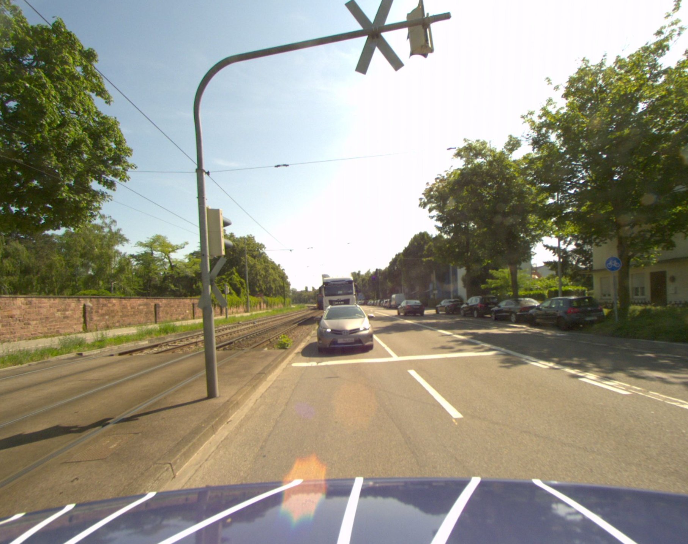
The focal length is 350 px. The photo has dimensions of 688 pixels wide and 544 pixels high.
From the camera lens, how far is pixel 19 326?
1589cm

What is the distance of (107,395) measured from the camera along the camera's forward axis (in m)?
6.40

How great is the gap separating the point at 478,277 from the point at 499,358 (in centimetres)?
3430

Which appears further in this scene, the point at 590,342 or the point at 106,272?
the point at 106,272

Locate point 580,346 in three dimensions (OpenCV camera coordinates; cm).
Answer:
(740, 232, 1022)

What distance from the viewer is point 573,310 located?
1431 cm

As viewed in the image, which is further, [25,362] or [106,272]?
[106,272]

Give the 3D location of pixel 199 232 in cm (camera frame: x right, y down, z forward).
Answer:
(-200, -53, 502)

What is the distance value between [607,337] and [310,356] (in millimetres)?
11168

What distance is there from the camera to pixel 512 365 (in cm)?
764

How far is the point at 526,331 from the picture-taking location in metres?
15.0

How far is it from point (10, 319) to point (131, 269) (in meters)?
34.7

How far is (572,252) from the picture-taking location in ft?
142

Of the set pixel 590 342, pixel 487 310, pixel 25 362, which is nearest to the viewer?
pixel 25 362

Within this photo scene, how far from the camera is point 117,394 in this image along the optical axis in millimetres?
6458

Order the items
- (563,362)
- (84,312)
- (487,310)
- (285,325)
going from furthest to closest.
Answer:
(285,325) > (487,310) > (84,312) > (563,362)

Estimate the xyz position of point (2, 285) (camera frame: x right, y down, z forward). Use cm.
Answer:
(-4309, 199, 4618)

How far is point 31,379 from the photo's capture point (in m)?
8.33

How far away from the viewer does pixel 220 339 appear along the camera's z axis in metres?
17.4

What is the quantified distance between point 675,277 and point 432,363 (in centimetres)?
2094

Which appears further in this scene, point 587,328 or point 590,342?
point 587,328

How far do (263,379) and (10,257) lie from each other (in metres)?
58.0

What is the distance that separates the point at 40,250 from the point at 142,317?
4614 centimetres
